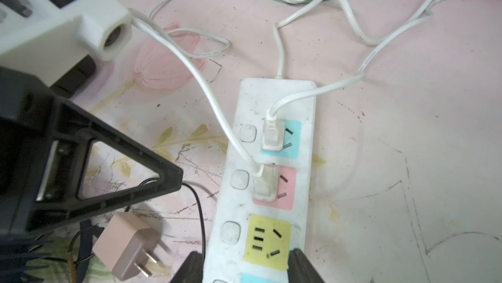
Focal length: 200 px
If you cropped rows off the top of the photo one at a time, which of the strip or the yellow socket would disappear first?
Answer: The strip
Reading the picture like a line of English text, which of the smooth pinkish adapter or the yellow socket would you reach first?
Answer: The smooth pinkish adapter
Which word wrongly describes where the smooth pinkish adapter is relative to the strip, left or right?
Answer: Right
